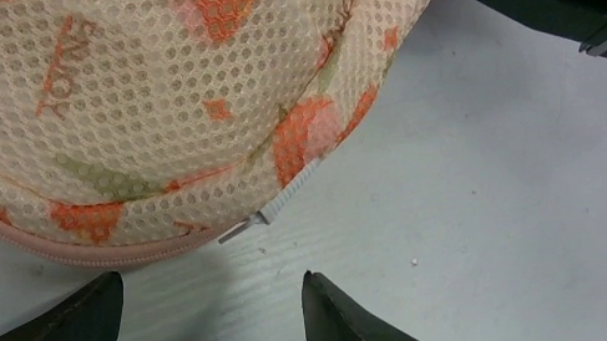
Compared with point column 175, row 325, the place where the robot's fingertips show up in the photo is higher.
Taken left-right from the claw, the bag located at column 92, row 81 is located 2.7 centimeters left.
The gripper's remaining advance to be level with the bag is 1.6 centimeters.
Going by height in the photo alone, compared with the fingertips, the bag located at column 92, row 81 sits higher.
